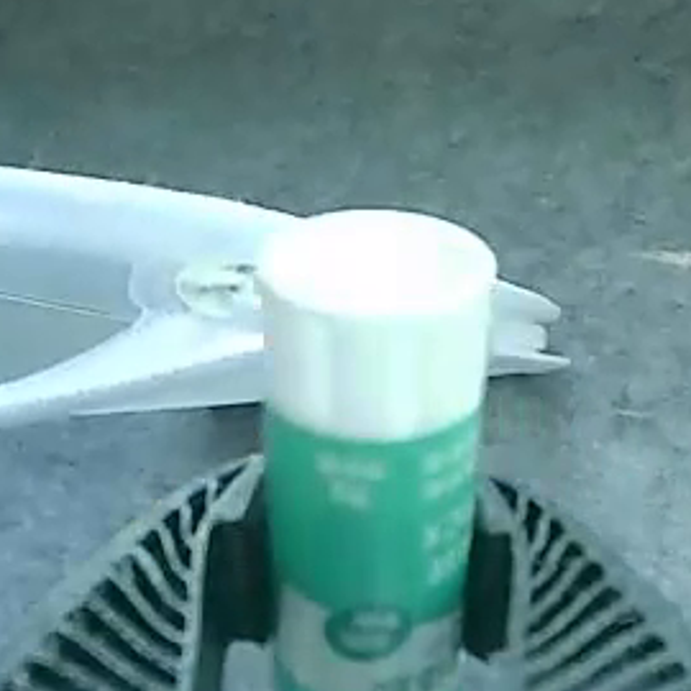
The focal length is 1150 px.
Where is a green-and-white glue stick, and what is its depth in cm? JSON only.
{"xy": [377, 298], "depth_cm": 10.4}
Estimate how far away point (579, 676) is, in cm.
9.5
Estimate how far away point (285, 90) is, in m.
0.494
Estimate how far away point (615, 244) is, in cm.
36.7
